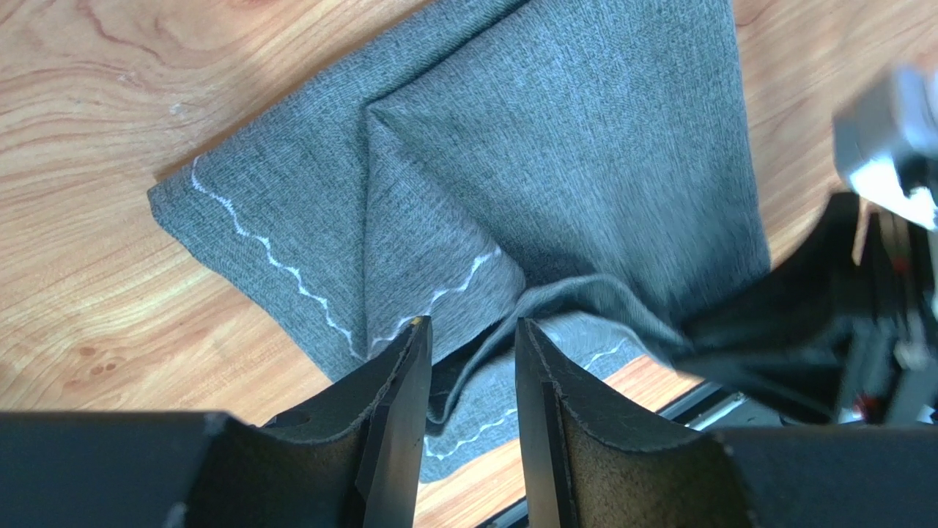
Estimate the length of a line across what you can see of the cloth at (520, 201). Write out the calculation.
True size ≈ 24.8 cm
Edge pixels: (297, 343), (738, 64)
Size in pixels = √((738 − 297)² + (343 − 64)²) = 522 px
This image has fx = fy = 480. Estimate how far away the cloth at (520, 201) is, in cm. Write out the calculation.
Distance from the camera = focal length × true size / size in pixels = 480 × 24.8 / 522 = 22.8 cm
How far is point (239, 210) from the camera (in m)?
0.178
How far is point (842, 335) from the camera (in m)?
0.192
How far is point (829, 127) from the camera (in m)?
0.282
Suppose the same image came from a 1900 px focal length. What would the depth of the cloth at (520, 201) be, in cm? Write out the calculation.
Distance from the camera = focal length × true size / size in pixels = 1900 × 24.8 / 522 = 90.3 cm
